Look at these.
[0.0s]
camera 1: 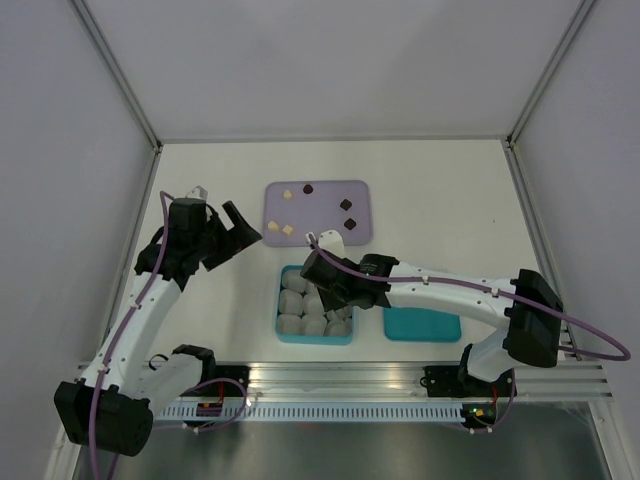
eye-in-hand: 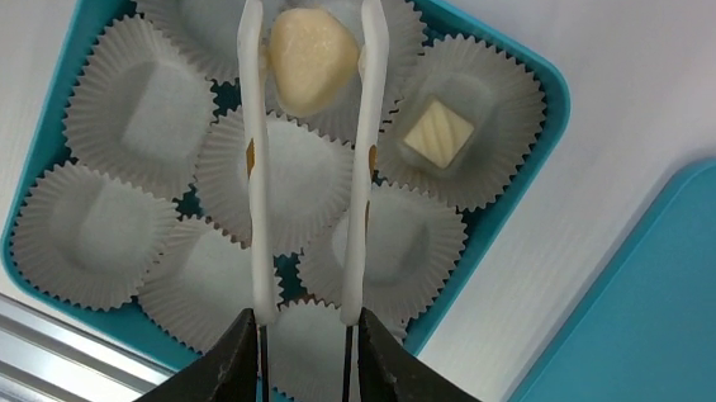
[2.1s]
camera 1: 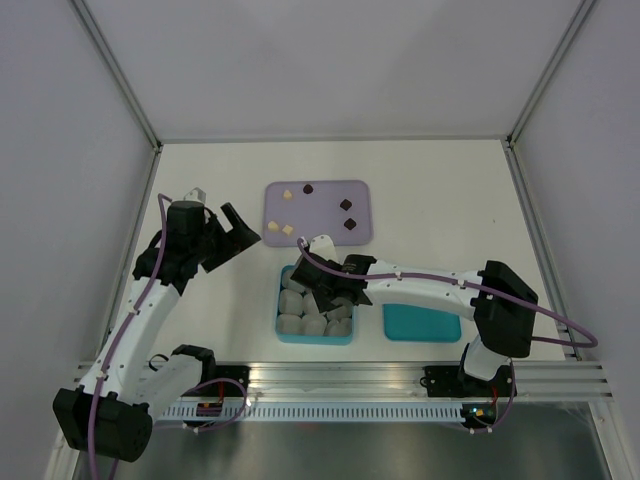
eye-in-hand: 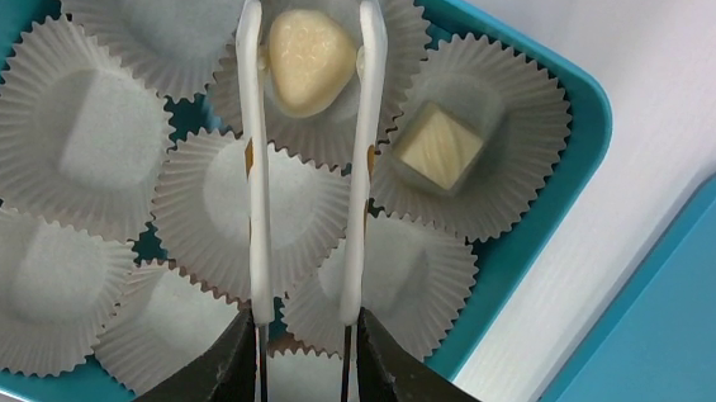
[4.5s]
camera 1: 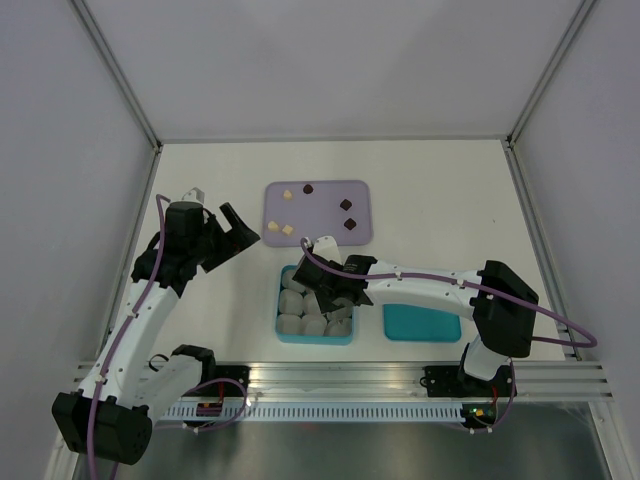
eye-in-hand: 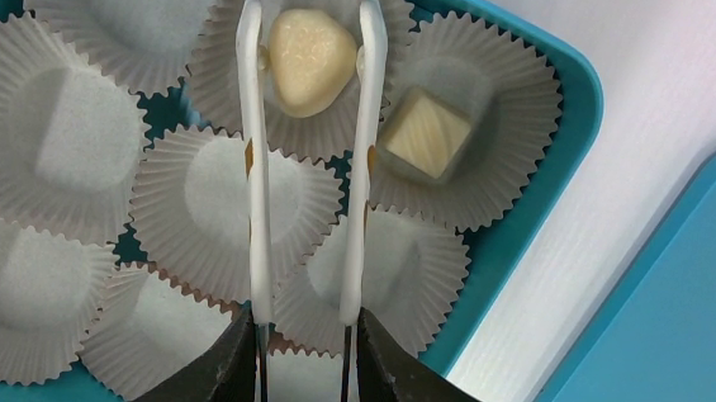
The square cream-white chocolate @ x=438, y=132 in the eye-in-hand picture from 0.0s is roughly 2.3 centimeters across.
